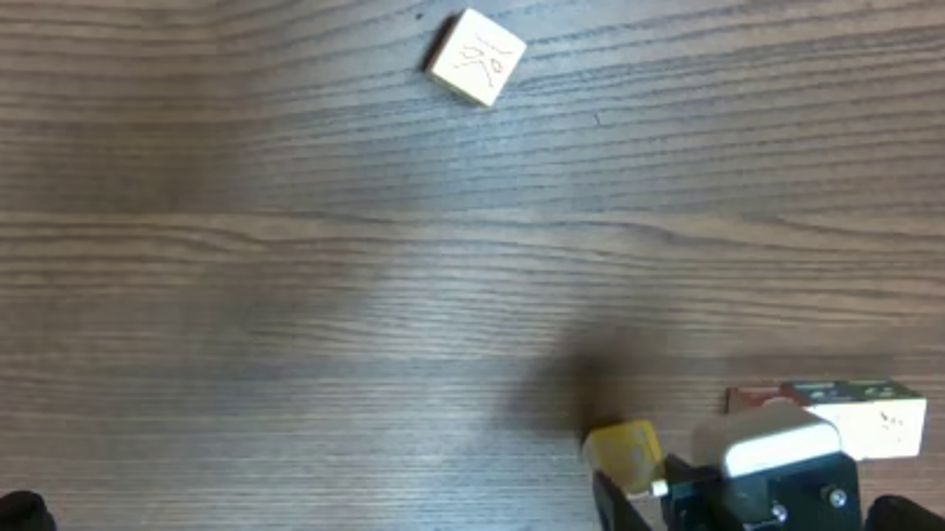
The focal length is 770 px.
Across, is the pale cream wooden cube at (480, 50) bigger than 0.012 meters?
yes
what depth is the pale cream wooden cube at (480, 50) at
0.315 meters
